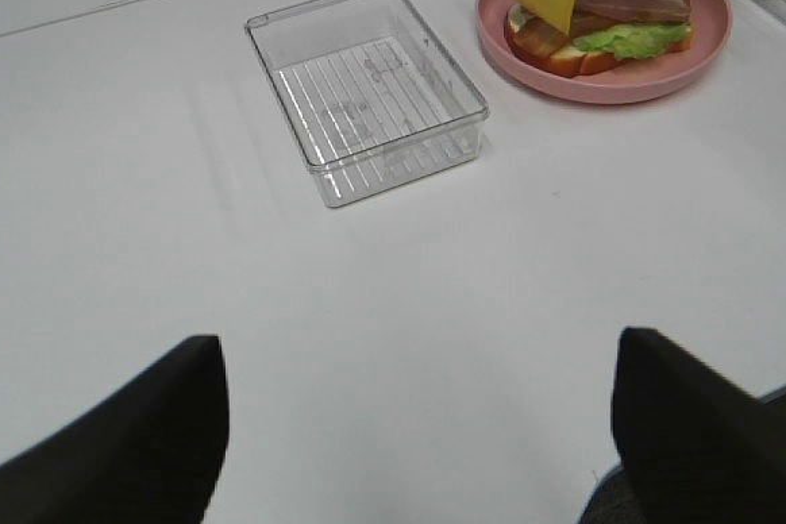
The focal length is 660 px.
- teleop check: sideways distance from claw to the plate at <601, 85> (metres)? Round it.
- Laterally, the plate at <601, 85> lies away from the gripper tips by 0.14 metres to the right.
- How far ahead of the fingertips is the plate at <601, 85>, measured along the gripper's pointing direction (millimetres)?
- Counting only the direction the gripper points, the plate at <601, 85> is ahead of the jaw tips by 398 millimetres.
